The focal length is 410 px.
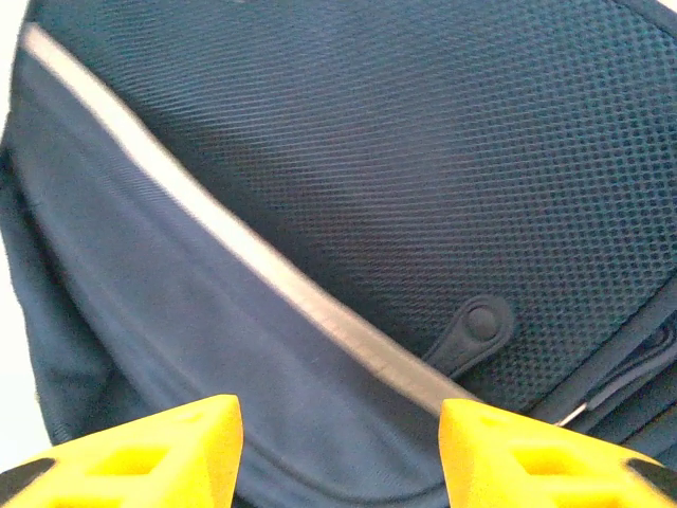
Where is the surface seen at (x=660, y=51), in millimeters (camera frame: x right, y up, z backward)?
(75, 48, -97)

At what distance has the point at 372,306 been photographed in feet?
0.401

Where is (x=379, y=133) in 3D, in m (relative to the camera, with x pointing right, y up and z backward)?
(0.011, 0.036, -0.123)

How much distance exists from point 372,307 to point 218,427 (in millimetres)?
58

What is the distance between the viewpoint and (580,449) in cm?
6.8

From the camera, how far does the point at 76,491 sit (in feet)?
0.188

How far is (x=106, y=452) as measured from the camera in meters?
0.067

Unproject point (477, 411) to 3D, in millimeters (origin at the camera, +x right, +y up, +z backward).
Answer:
(27, -31, -82)

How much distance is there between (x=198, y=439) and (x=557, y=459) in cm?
6.2

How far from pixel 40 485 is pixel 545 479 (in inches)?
2.82

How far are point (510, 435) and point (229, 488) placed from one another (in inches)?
2.25

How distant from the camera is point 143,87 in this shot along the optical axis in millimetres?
154

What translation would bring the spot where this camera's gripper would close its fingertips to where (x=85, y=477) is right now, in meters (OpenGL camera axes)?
(-0.038, 0.003, 0.035)

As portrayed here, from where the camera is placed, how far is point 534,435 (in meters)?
0.072

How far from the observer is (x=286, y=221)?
0.440ft

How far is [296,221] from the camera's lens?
13.2 cm

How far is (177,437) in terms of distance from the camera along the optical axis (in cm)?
7.1
